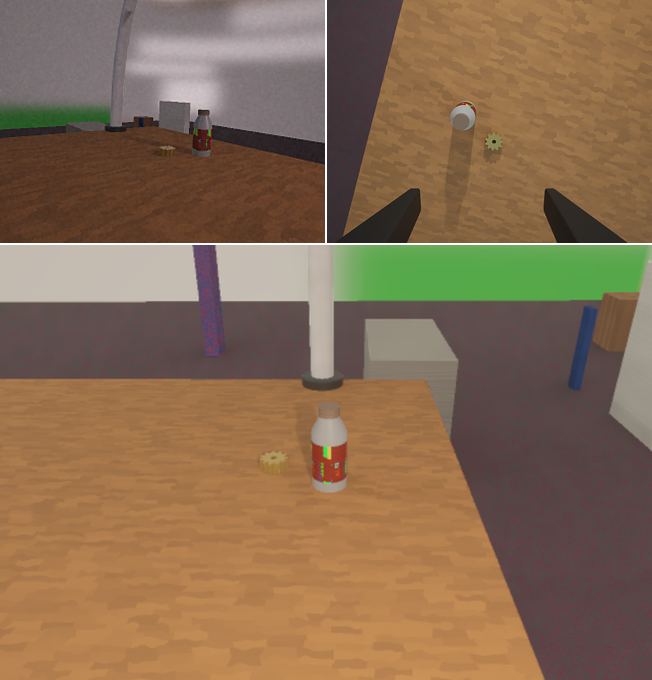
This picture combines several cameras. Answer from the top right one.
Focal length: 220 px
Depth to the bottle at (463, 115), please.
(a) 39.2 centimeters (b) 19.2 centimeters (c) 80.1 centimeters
(a) 39.2 centimeters
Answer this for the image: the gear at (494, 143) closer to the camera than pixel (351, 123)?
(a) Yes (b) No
(a) Yes
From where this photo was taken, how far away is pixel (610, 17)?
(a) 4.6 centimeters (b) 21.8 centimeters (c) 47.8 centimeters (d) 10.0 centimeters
(c) 47.8 centimeters
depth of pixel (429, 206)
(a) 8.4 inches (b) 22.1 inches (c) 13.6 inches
(b) 22.1 inches
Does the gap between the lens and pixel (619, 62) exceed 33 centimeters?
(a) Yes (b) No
(a) Yes
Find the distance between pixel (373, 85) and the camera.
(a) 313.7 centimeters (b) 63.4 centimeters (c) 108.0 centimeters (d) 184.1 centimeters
(c) 108.0 centimeters
